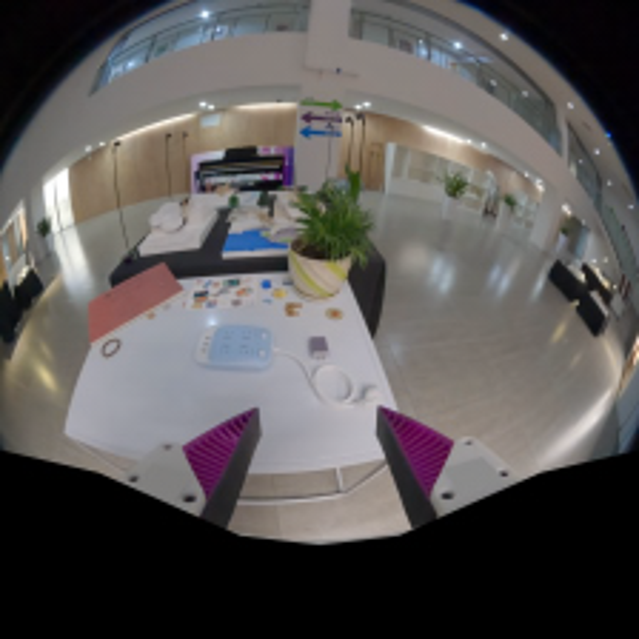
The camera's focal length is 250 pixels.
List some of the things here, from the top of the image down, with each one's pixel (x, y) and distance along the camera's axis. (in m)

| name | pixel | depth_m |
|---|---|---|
| directional sign | [309, 132] | 2.755 |
| potted green plant | [455, 183] | 3.722 |
| potted green plant | [509, 201] | 4.094 |
| potted green plant | [335, 232] | 0.584 |
| blue folder | [249, 243] | 0.968 |
| red folder | [155, 286] | 0.707 |
| blue power strip | [223, 346] | 0.526 |

